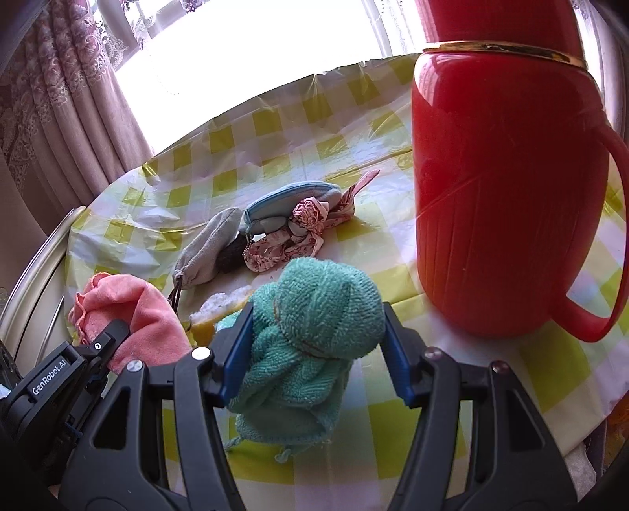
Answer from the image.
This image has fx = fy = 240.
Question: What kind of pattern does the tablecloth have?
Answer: The tablecloth has a checked pattern in yellow-green and pale tones.

Question: Checking: how far is the red jug at [503, 189] from my camera right now? No need to be exact.
Answer: The red jug at [503, 189] is at a depth of 7 cm.

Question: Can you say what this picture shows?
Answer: Your gripper is at a bundled green cloth on a covered table, with a red jug, a pink cloth and some small fabric items nearby.

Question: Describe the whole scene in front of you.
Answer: A table with a checked cover stands near a bright window with curtains. A shiny red jug with a gold-coloured band is on the right, while a pink cloth, a grey pouch, a light blue case and a patterned fabric item lie further left. Your black gripper with blue pads is in the foreground, with a bundled green cloth between its jaws.

